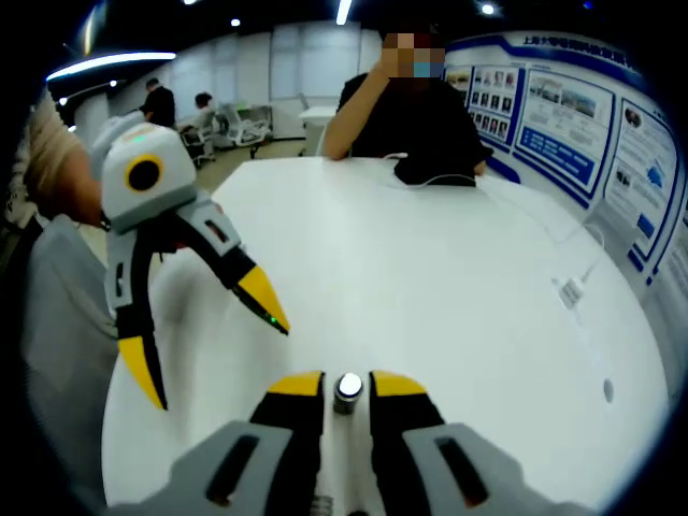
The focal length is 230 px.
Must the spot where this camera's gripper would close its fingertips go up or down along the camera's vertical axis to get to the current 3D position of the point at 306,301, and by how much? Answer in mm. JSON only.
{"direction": "up", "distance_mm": 28}

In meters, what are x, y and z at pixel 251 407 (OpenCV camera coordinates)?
(-0.071, 0.105, 0.132)

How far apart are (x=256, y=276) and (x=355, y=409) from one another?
0.380 feet

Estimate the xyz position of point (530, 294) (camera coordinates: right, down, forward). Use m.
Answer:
(0.246, 0.038, 0.231)

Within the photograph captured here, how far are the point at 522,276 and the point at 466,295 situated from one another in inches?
4.98

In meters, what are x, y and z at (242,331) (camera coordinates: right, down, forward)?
(-0.093, 0.059, 0.180)

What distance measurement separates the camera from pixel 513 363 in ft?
0.531

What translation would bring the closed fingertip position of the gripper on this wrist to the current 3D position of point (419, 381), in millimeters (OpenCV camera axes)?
(53, 30, 32)

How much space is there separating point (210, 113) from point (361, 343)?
13.343ft

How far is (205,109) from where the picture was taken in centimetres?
237.2

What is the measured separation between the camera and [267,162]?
52.1cm

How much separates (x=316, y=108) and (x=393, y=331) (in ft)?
9.989

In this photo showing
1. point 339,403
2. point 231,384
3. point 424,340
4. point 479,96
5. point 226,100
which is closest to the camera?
point 339,403

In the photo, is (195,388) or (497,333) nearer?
(195,388)

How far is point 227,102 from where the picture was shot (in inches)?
74.45

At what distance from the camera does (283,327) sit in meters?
0.138

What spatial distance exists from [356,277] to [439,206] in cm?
24.5

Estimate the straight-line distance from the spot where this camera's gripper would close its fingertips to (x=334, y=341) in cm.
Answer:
5.9

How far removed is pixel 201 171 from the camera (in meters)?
2.706

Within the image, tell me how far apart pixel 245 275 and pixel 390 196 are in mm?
325

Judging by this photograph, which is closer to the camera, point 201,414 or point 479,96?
point 201,414

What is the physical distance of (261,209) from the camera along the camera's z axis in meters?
0.338

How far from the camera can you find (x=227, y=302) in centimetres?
20.0

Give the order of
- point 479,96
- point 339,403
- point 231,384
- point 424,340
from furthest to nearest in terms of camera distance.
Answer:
point 479,96 → point 424,340 → point 231,384 → point 339,403

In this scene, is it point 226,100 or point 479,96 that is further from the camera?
point 226,100

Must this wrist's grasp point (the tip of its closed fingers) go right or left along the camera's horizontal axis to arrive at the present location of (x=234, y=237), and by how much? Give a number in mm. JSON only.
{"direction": "left", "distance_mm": 85}

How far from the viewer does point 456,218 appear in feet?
1.162
